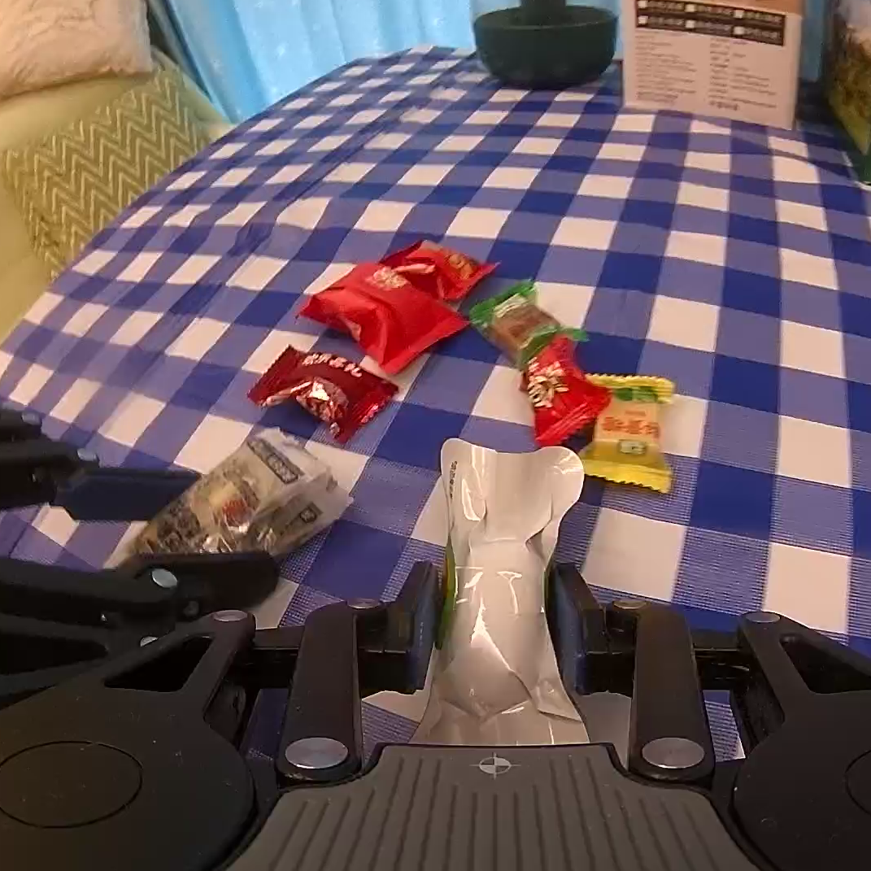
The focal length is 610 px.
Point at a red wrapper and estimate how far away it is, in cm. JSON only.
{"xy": [394, 322], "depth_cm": 23.8}
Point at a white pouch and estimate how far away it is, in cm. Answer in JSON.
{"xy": [497, 685], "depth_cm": 11.4}
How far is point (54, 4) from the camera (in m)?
0.782
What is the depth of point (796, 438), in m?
0.198
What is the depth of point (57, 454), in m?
0.149
